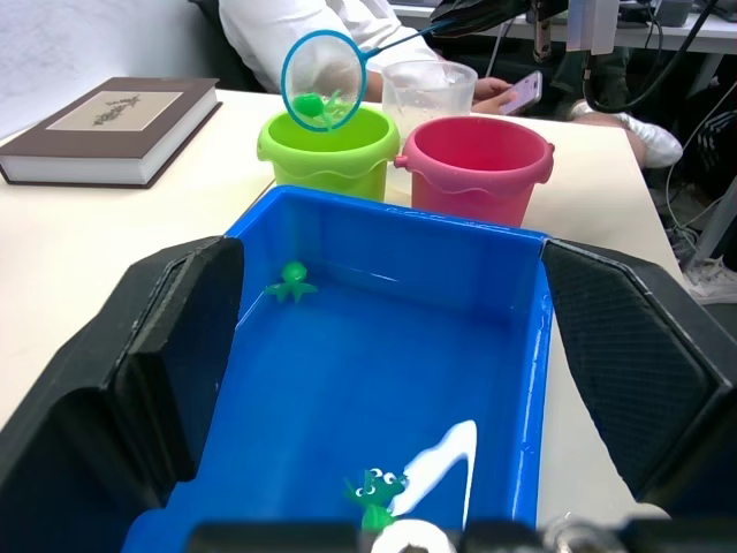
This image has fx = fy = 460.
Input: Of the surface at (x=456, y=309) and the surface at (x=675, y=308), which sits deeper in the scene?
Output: surface at (x=456, y=309)
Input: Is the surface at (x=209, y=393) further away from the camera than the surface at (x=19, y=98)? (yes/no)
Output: No
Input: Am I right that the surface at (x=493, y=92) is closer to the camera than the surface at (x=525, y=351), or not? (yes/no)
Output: No
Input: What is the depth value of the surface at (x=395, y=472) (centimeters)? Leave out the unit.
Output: 22.3
